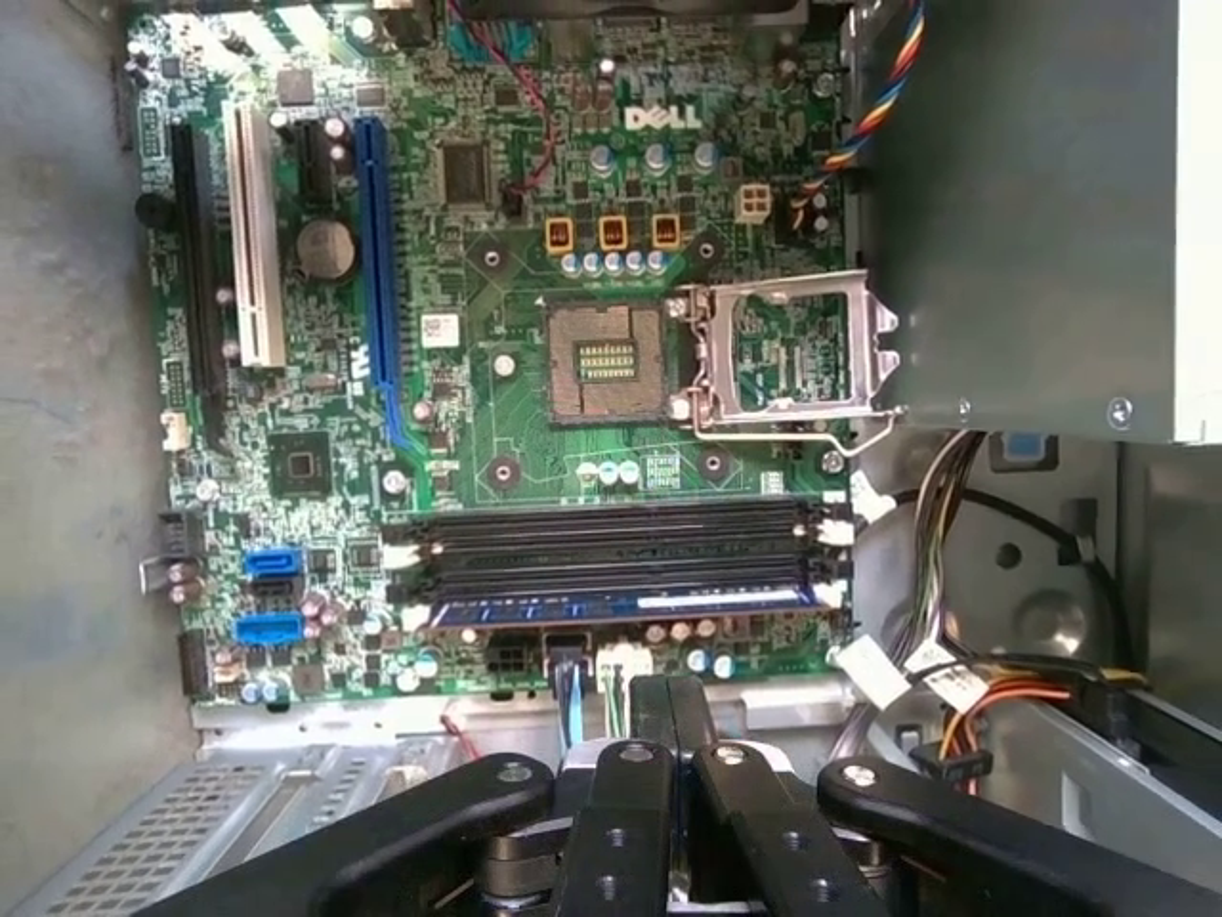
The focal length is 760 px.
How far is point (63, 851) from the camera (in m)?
0.215
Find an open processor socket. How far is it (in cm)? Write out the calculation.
Position in the image: (608, 362)
Edges: (602, 302), (610, 422)
Apparent size = √((610 - 602)² + (422 - 302)²) = 120 px
Actual size ≈ 4.2 cm
Depth = focal length · actual size / apparent size = 760 · 4.2 / 120 = 26.6 cm
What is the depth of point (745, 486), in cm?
27.3
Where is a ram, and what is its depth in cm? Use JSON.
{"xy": [611, 608], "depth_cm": 25.4}
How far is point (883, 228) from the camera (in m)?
0.254
